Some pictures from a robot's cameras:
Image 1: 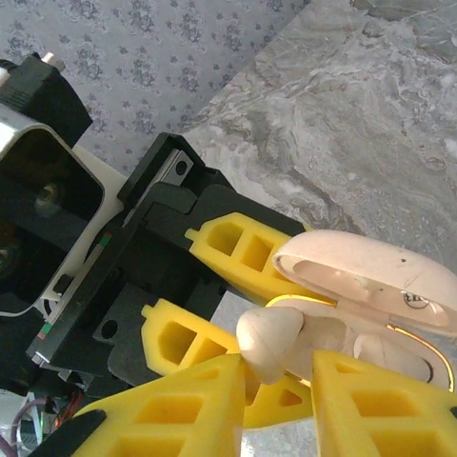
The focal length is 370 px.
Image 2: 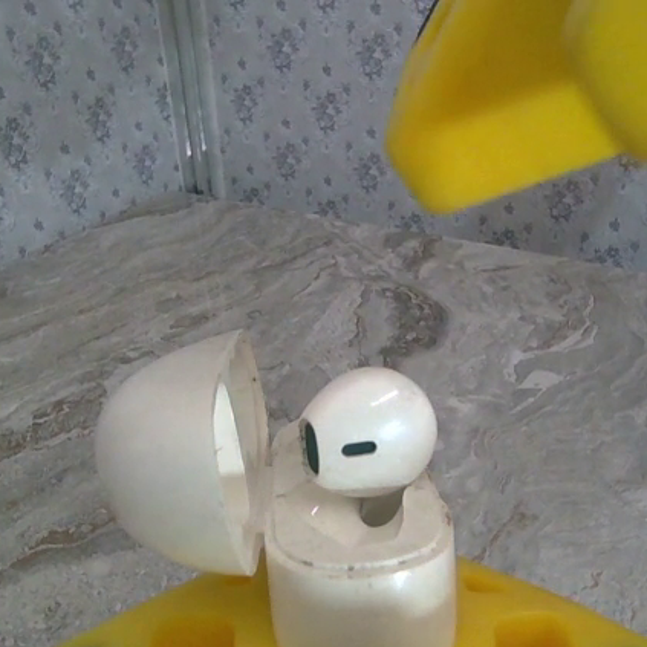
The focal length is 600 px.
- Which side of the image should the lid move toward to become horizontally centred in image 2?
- Right
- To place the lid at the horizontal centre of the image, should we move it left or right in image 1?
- Left
